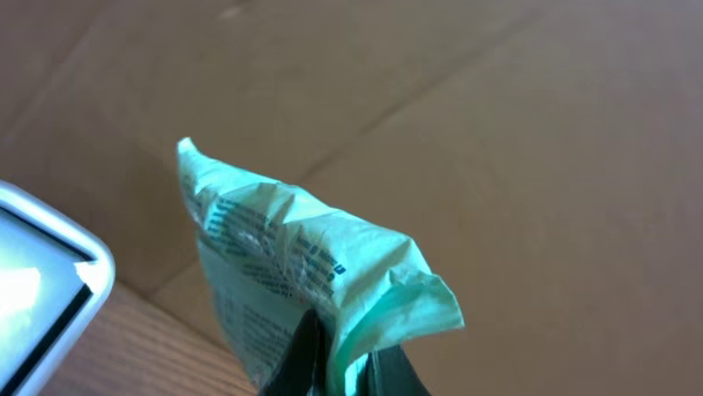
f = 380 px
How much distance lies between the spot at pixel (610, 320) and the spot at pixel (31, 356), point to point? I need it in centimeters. 40.4 cm
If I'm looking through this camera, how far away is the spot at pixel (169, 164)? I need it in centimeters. 25.1 cm
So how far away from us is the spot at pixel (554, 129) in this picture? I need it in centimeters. 23.3 cm
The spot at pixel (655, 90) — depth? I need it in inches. 8.6 in
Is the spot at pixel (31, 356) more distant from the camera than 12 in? No
